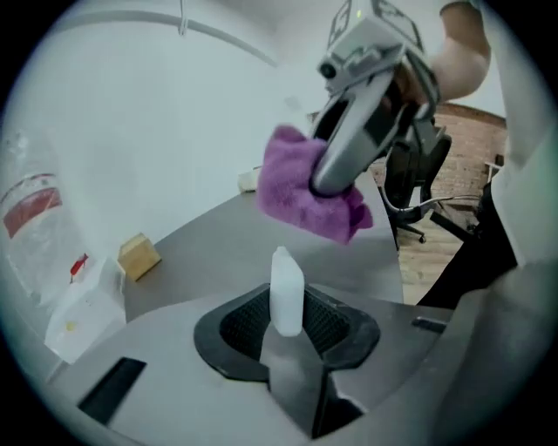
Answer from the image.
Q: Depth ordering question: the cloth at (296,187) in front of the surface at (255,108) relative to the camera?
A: Yes
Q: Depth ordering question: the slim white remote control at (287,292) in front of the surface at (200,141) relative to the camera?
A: Yes
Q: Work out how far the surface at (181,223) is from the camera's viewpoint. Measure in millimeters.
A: About 559 mm
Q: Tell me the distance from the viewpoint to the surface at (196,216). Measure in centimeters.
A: About 62.6 cm
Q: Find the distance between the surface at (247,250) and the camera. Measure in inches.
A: About 11.0 in
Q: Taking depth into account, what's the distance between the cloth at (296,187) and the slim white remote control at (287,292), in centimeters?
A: About 7.3 cm
